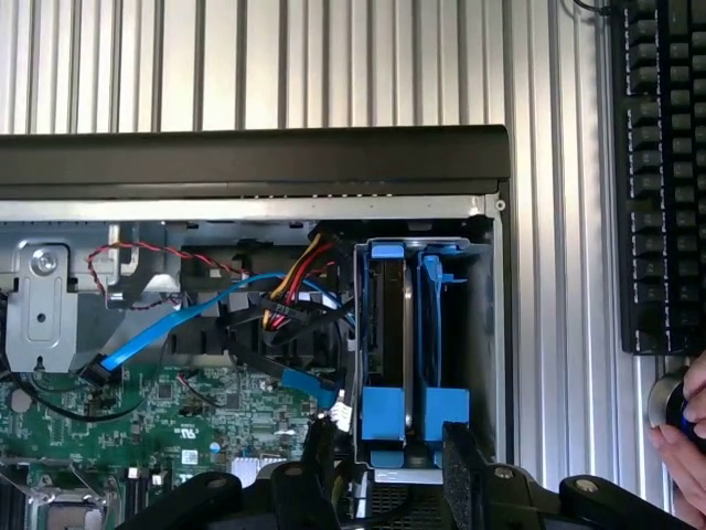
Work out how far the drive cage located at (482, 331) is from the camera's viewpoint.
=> About 9.2 in
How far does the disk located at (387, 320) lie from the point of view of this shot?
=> About 8.9 in
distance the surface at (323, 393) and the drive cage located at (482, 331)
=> About 3.8 in
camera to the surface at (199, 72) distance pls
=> About 15.8 in
